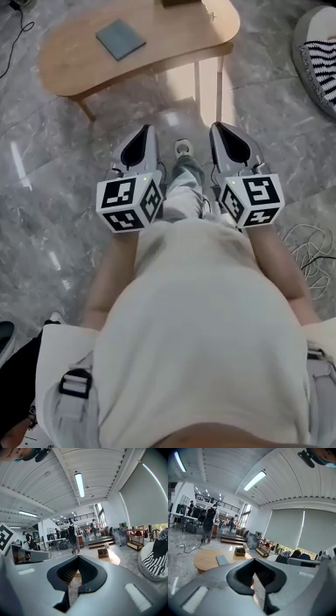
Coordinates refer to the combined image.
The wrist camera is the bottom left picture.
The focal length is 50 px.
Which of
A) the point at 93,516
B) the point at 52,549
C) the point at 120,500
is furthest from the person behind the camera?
the point at 93,516

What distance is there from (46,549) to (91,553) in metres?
3.473

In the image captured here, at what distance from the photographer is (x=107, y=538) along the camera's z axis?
9.514ft

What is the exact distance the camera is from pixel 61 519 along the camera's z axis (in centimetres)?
457.6

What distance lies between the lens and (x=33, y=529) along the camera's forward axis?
3.540m

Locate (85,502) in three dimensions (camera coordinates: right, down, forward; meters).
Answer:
(0.122, -1.845, 2.769)

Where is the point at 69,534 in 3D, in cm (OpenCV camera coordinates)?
(-56.8, 11.3, 191.2)

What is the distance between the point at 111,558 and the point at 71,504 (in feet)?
10.432

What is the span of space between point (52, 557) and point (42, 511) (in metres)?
2.843

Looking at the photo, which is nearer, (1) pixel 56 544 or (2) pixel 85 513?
(1) pixel 56 544

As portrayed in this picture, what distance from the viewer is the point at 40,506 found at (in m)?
1.705

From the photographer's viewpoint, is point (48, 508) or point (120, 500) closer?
point (120, 500)

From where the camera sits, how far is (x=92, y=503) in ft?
9.047

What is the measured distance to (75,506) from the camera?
283.3 centimetres

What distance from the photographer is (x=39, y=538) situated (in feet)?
10.875

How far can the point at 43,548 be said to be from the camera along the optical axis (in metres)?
2.957

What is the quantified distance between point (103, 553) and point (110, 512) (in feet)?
9.634
